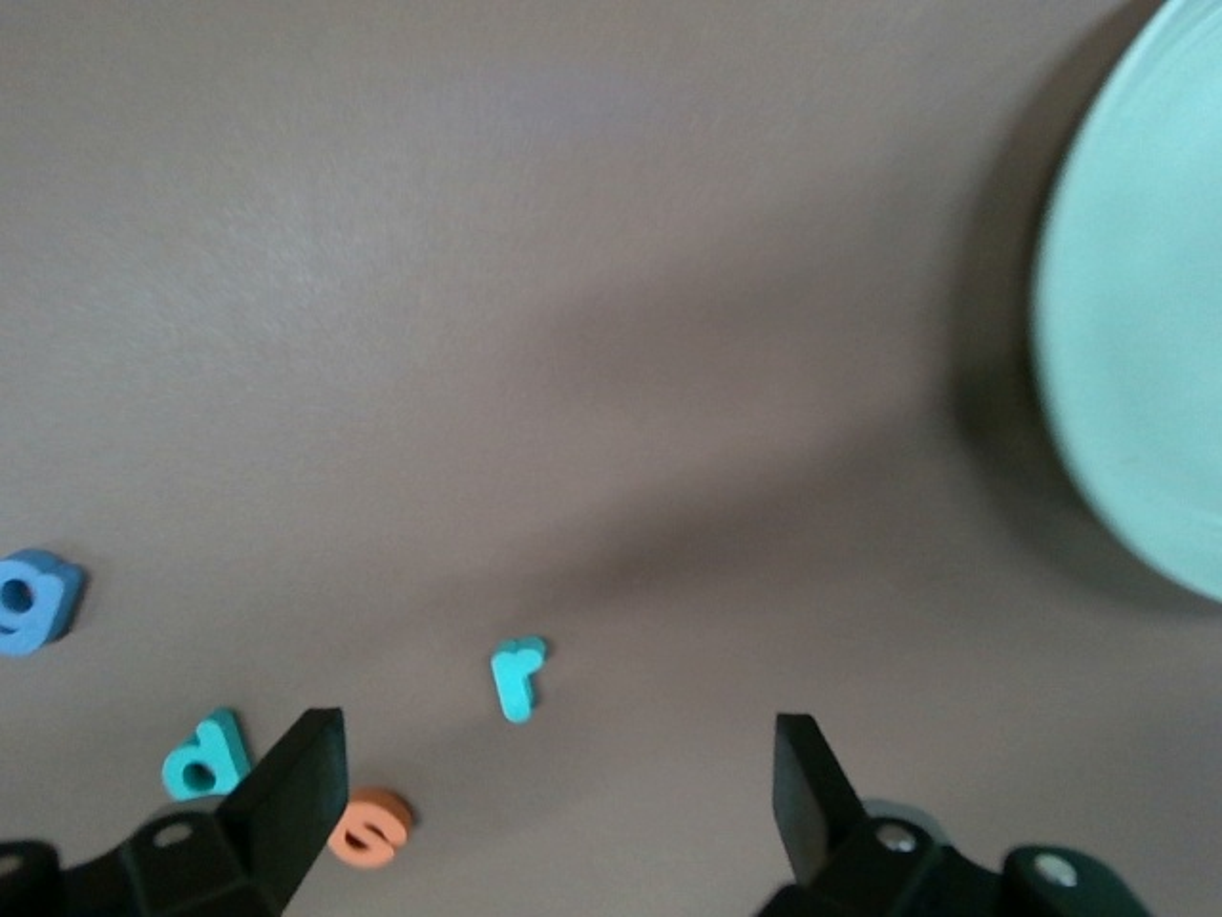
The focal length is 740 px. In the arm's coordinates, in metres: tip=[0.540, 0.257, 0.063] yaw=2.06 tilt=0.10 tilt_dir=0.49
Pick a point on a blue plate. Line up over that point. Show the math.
Blue plate: pixel (1127, 333)
Spot straight below the gripper: (579, 600)
Gap right in the picture ≈ 0.158 m
Gap up in the picture ≈ 0.081 m
Picture right, in the arm's axes = (cos(yaw), sin(yaw)) = (cos(2.06), sin(2.06)) = (-0.470, 0.883)
Picture up, in the arm's axes = (-sin(yaw), cos(yaw)) = (-0.883, -0.470)
Move = gap right * picture right + gap up * picture up = 0.158 * (-0.470, 0.883) + 0.081 * (-0.883, -0.470) = (-0.146, 0.101) m
Target = tip + move = (0.540, 0.257) + (-0.146, 0.101) = (0.394, 0.358) m
Distance to move = sqrt((-0.146)^2 + 0.101^2) = 0.178 m
Lined up before moving (within 0.02 m)? 0.178 >= 0.02, so no
